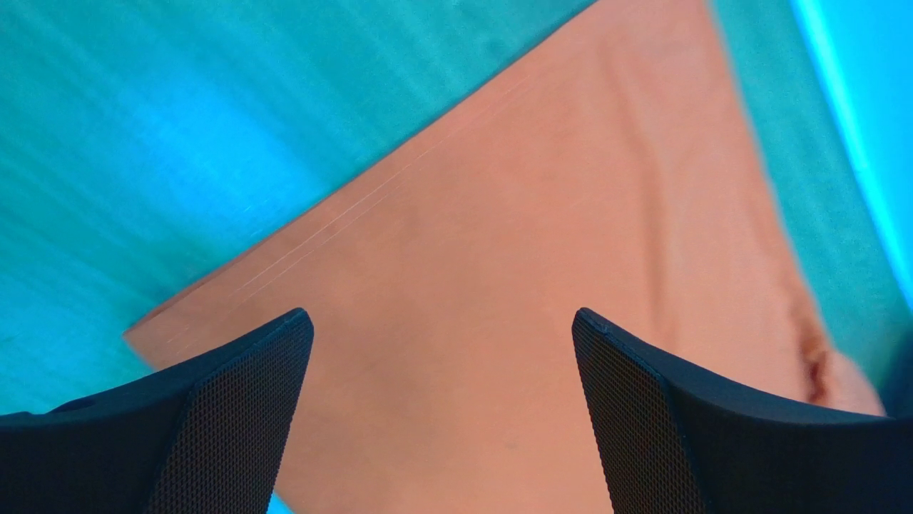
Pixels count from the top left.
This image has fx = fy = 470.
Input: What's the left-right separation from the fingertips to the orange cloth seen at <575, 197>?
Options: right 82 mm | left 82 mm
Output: right 82 mm
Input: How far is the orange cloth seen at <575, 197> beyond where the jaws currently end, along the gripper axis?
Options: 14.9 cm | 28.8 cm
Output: 14.9 cm
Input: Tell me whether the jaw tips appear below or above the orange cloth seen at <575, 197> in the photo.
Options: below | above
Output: below
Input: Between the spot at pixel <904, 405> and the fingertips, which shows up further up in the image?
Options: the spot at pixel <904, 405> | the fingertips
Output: the fingertips
